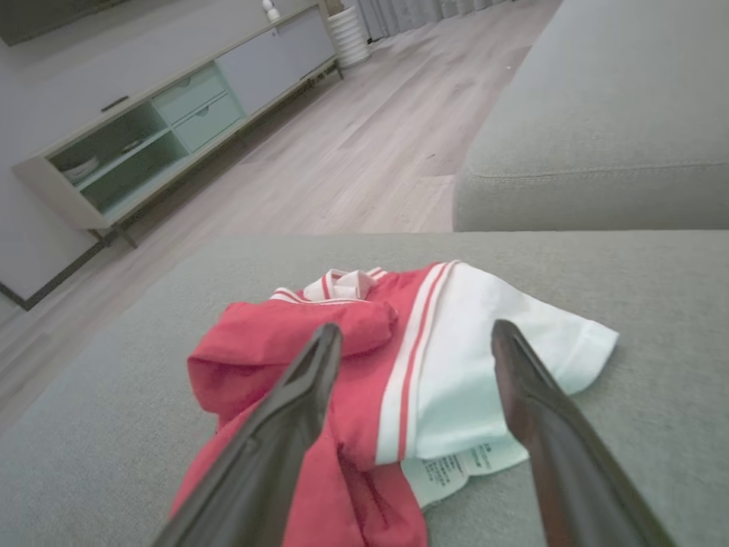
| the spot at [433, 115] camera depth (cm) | 170.0 |
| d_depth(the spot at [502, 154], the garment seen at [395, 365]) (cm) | 29.1 |
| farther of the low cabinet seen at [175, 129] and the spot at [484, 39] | spot at [484, 39] |
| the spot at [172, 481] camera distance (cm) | 26.1 |
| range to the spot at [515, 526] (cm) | 15.2 |
